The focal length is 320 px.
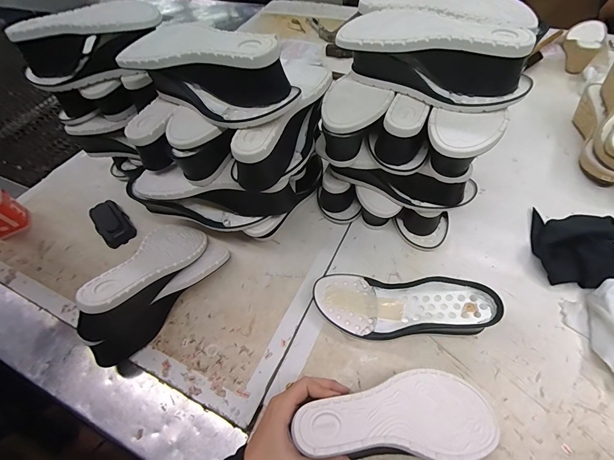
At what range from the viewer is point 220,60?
35.7 cm

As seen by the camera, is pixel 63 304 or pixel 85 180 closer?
pixel 63 304

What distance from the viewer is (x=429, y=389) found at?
352 mm

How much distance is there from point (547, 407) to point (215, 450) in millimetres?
394

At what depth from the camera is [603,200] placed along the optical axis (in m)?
0.531

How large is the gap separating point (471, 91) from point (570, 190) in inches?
12.17

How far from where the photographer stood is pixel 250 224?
0.479m

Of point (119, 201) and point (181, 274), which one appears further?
point (119, 201)

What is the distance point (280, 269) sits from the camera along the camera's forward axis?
0.506 meters

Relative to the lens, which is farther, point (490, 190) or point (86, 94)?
point (490, 190)

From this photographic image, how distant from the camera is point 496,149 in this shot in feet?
2.031

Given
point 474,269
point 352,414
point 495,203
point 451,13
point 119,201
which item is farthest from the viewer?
point 119,201

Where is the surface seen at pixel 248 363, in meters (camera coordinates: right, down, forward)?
(-0.078, 0.179, 0.427)

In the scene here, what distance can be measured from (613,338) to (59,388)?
0.712 metres

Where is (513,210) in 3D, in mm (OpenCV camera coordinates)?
(351, -34, 540)

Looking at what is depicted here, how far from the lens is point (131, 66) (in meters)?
0.389

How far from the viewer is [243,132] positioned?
376 millimetres

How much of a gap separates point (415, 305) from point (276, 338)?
19.5cm

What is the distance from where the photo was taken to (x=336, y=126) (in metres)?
0.407

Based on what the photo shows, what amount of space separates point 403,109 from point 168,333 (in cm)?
44.4

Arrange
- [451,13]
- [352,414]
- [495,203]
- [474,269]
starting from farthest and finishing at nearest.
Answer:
1. [495,203]
2. [474,269]
3. [451,13]
4. [352,414]

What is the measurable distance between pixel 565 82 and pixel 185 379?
97.7 cm

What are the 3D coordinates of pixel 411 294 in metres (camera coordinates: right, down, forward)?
(0.142, 0.088, 0.430)
